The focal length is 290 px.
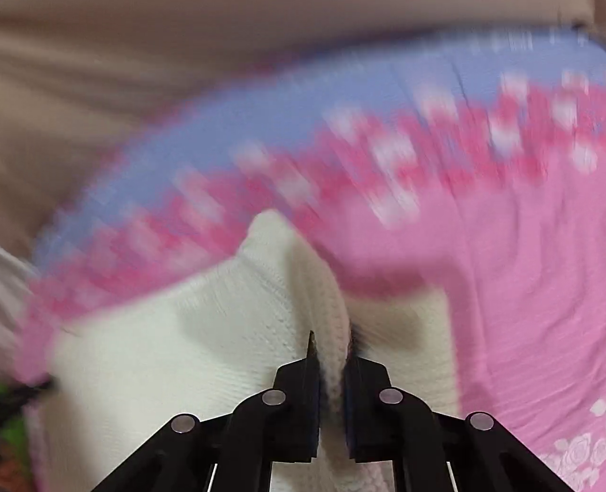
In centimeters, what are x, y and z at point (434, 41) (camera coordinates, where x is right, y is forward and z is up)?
(16.5, 29.3, 28.0)

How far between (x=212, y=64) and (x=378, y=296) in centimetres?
40.3

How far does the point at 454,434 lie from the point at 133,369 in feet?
0.863

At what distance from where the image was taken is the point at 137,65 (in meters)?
0.315

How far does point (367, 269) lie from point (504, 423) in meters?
0.132

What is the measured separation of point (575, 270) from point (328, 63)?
36.4 cm

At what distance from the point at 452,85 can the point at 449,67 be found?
0.042 metres

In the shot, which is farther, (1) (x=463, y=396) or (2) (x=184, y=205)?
(2) (x=184, y=205)

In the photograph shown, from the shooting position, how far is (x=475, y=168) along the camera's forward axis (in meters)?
0.192

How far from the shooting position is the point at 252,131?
1.032 ft

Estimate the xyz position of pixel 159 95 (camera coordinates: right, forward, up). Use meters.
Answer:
(-0.241, 0.397, 0.250)

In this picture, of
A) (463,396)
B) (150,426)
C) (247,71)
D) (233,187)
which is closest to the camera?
(463,396)

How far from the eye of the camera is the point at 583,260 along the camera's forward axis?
0.128m

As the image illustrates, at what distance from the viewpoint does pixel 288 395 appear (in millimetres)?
78

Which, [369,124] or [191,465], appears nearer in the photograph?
[191,465]

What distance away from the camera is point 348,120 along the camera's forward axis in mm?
266

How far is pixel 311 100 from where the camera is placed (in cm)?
30.4

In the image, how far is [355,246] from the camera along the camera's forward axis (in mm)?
199

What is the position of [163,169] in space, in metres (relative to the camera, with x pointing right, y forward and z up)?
(-0.192, 0.361, 0.106)

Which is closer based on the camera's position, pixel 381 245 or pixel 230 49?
pixel 381 245

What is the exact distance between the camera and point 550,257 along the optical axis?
14.1 centimetres

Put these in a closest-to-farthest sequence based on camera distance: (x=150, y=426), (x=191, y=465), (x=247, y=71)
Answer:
(x=191, y=465), (x=150, y=426), (x=247, y=71)

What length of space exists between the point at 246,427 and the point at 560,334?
177 millimetres
